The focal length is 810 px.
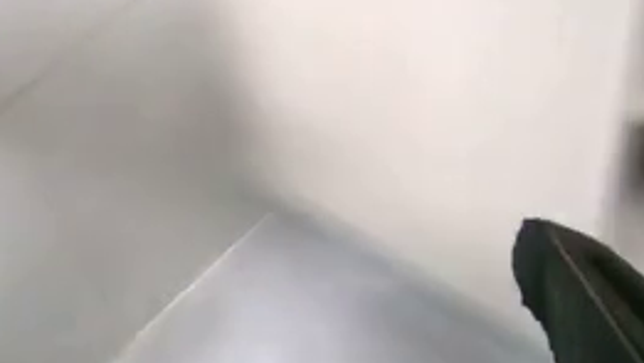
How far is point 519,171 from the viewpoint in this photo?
627 millimetres

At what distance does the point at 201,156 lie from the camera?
90.9 cm

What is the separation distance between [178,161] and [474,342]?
371 millimetres

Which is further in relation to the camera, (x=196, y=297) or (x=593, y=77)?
(x=196, y=297)

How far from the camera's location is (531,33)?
536 millimetres

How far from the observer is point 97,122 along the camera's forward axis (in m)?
0.777

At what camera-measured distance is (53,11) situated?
2.249ft

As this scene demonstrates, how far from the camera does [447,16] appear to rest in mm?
572

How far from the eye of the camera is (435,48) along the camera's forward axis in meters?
0.599

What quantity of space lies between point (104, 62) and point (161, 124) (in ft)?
0.359

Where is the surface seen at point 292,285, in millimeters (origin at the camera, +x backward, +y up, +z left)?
(-989, -125, 38)

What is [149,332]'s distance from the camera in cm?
97.5

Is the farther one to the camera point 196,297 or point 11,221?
point 196,297

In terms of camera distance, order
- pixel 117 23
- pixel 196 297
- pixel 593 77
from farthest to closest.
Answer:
pixel 196 297, pixel 117 23, pixel 593 77

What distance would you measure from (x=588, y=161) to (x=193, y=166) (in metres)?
0.454

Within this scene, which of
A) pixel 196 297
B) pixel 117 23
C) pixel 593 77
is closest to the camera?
pixel 593 77

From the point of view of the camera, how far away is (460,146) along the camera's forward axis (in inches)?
25.84

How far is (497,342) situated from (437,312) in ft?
0.232

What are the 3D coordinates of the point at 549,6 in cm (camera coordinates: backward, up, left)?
(-51.4, 9.9, -12.5)

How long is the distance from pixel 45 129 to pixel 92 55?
81 mm

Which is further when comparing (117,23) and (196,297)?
(196,297)

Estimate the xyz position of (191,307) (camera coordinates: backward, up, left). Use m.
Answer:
(-0.990, -0.155, 0.162)

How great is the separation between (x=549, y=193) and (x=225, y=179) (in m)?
0.429
